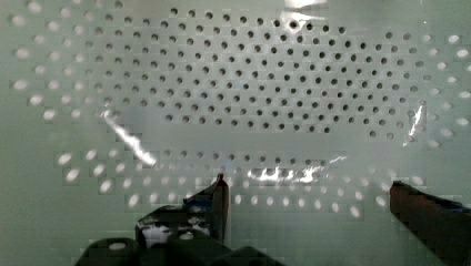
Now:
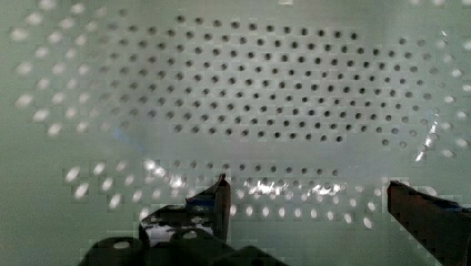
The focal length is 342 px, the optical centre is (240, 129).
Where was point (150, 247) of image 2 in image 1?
on the gripper
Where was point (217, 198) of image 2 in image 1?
on the gripper
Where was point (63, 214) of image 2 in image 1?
out of view
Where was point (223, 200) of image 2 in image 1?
on the gripper
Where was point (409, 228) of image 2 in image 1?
on the gripper
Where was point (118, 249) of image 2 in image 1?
on the gripper
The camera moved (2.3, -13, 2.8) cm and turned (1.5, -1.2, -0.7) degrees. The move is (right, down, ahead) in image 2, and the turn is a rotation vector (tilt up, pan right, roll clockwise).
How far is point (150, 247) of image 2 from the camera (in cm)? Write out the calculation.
Same point in image 1: it moves with the camera, so can't triangulate
Estimated depth ≈ 10.2 cm
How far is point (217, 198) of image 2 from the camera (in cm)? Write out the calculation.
Same point in image 1: it moves with the camera, so can't triangulate
Estimated depth ≈ 13.3 cm
